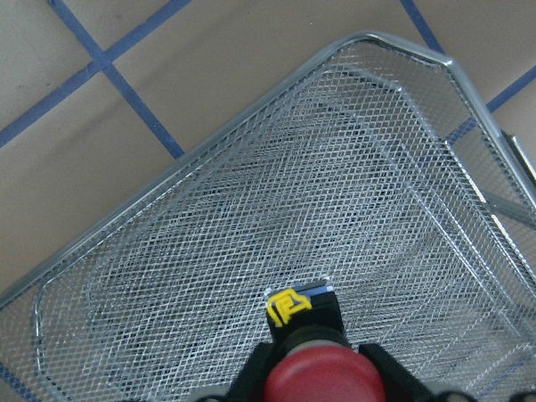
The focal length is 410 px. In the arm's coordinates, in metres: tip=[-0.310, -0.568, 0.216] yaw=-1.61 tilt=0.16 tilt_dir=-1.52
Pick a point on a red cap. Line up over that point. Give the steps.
Red cap: pixel (323, 387)
Spot straight below the gripper: (317, 363)
Offset right in the picture: about -0.004 m
Offset up in the picture: about 0.007 m (measured in the arm's xy plane; from this camera angle, the point appears below the landing spot)
Picture right, in the arm's axes = (cos(yaw), sin(yaw)) = (cos(-1.61), sin(-1.61)) = (-0.039, -0.999)
Picture up, in the arm's axes = (-sin(yaw), cos(yaw)) = (0.999, -0.039)
Move = offset right * picture right + offset up * picture up = -0.004 * (-0.039, -0.999) + 0.007 * (0.999, -0.039) = (0.007, 0.004) m
Goal = tip + move = (-0.310, -0.568) + (0.007, 0.004) = (-0.303, -0.564) m
Length of the move = sqrt(0.007^2 + 0.004^2) = 0.008 m
Lined up already (within 0.02 m)? 0.008 < 0.02, so yes
